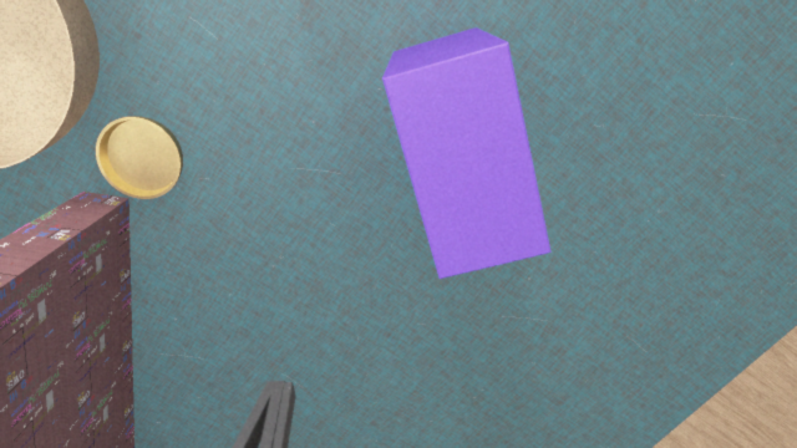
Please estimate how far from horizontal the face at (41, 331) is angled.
about 90 deg
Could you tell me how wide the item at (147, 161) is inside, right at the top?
about 5.2 centimeters
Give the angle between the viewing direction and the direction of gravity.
about 21 deg
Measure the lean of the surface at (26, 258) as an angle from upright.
about 0 deg
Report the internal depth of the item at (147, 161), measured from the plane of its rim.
about 0.9 centimeters
